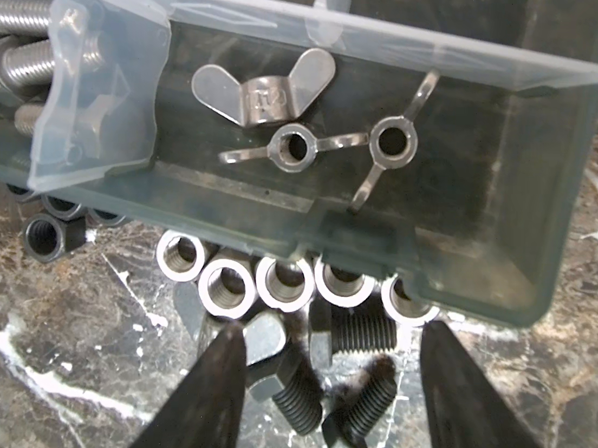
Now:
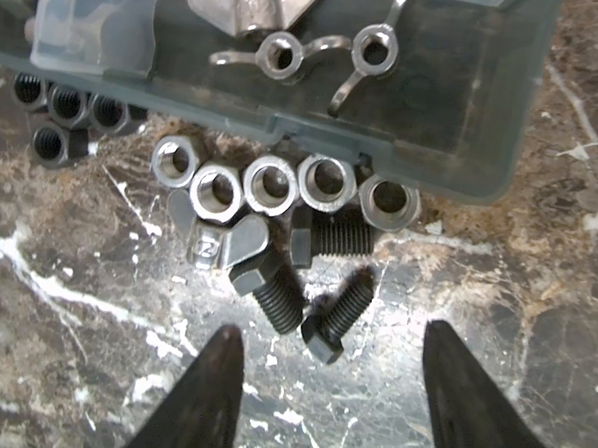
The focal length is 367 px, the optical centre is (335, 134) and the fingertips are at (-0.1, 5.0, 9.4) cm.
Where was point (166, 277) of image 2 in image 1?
[174, 370]
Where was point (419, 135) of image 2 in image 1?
[439, 220]
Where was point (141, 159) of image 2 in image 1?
[143, 247]
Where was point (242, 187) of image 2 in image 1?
[255, 281]
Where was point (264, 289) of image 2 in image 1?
[283, 393]
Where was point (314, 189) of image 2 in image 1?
[332, 284]
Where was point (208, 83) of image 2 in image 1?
[213, 168]
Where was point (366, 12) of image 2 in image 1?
[380, 92]
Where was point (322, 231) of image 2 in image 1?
[342, 328]
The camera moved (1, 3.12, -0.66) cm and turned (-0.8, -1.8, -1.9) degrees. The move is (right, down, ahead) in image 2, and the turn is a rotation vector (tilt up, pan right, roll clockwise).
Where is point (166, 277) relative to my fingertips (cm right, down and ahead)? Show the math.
Match in image 1: (174, 370)
Lens distortion: small
Without the rotation = (174, 370) rotated by (0.8, 1.8, 1.9) degrees = (181, 355)
Disparity in y = 355 - 277 = 78 px
Pixels from centre = 355 - 134 = 221 px
Depth = (focal length * move down - pixels from centre * move ahead) / disparity = (367 * 3.12 - 221 * (-0.66)) / 78 = (1145.04 - (-145.86)) / 78 = 1290.9 / 78 = 16.6 cm
Right of the camera: about -7.7 cm
Down from the camera: about 6.1 cm
From the fingertips = (right, down, depth) - fingertips = (-7.7, 6.1, 16.6) - (-0.1, 5.0, 9.4) = (-7.6, 1.1, 7.2) cm
Is that point where the fingertips would close? no
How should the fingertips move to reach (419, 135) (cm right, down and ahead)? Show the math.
Match in image 1: (439, 220)
Lens distortion: small
Without the rotation = (439, 220) rotated by (0.8, 1.8, 1.9) degrees = (448, 219)
Disparity in y = 219 - 135 = 84 px
Pixels from centre = 219 - 134 = 85 px
Depth = (focal length * move down - pixels from centre * move ahead) / disparity = (367 * 3.12 - 85 * (-0.66)) / 84 = (1145.04 - (-56.1)) / 84 = 1201.14 / 84 = 14.3 cm
Right of the camera = (x - centre x) * depth / focal length = (419 - 335) * 14.3 / 367 = 3.3 cm
Down from the camera = (y - centre y) * depth / focal length = (135 - 134) * 14.3 / 367 = 0.0 cm
From the fingertips = (right, down, depth) - fingertips = (3.3, 0.0, 14.3) - (-0.1, 5.0, 9.4) = (3.4, -5.0, 4.9) cm
Is that point where the fingertips would close? no
